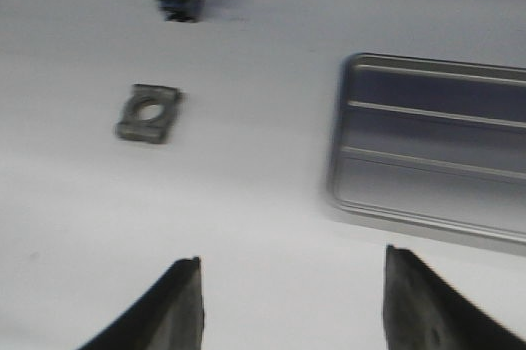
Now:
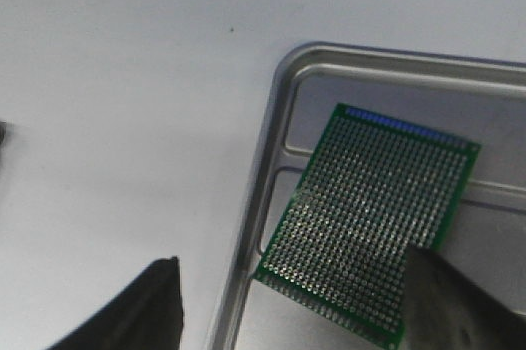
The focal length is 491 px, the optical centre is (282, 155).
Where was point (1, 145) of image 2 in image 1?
[179, 103]
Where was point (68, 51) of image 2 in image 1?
[214, 59]
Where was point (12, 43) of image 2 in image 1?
[177, 55]
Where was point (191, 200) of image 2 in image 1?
[299, 128]
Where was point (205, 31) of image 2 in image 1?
[297, 50]
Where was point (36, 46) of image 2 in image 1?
[193, 57]
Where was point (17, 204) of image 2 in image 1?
[191, 134]
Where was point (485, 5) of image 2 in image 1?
[446, 41]
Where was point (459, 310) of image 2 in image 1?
on the gripper
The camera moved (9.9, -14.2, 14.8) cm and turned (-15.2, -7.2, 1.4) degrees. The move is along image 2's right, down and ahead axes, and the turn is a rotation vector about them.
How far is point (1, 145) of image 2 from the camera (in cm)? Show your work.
Same point in image 1: (179, 103)
Lens distortion: small
Corrected for the turn = (179, 103) rotated by (15.2, 7.2, -1.4) degrees = (235, -32)
Parallax in x = 235 - 1 = 234 px
Pixels from centre = 235 - 282 = -47 px
Depth = (focal length · move right - pixels from centre · move ahead) / parallax = (491 · 9.9 - (-47) · 14.8) / 234 = (4860.9 - (-695.6)) / 234 = 5556.5 / 234 = 23.7 cm
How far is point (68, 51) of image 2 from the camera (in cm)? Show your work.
Same point in image 1: (214, 59)
Lens distortion: small
Corrected for the turn = (214, 59) rotated by (15.2, 7.2, -1.4) degrees = (269, -84)
Parallax in x = 269 - 68 = 201 px
Pixels from centre = 269 - 282 = -13 px
Depth = (focal length · move right - pixels from centre · move ahead) / parallax = (491 · 9.9 - (-13) · 14.8) / 201 = (4860.9 - (-192.4)) / 201 = 5053.3 / 201 = 25.1 cm
